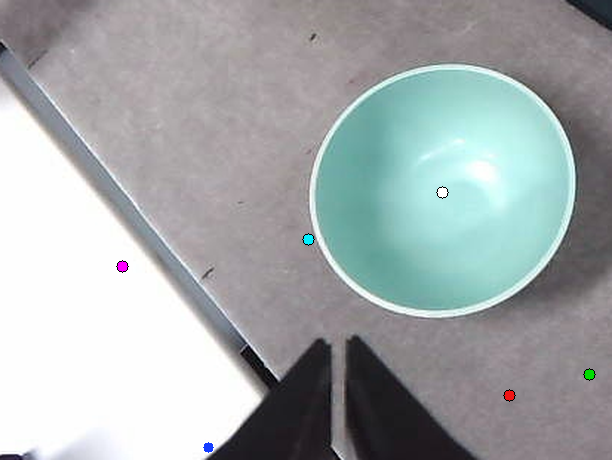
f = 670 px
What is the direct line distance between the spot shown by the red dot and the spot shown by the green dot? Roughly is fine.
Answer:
0.04 m
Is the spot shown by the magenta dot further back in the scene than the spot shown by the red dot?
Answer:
yes
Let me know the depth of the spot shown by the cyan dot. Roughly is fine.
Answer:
0.37 m or so.
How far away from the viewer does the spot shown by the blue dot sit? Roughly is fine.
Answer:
Looks like 0.36 m.
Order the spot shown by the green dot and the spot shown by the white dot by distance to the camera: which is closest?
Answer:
The spot shown by the green dot is in front.
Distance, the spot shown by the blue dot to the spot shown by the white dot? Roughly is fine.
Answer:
It's about 0.18 m.
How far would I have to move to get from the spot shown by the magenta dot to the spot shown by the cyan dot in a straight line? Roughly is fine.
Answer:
roughly 0.12 m
